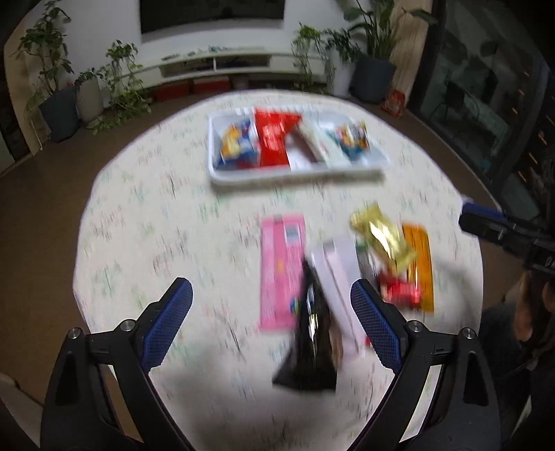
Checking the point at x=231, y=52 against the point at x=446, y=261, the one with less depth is the point at x=446, y=261.
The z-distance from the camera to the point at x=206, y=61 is 148cm.
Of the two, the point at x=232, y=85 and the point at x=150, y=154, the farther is the point at x=232, y=85.
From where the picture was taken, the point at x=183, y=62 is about 142cm away.
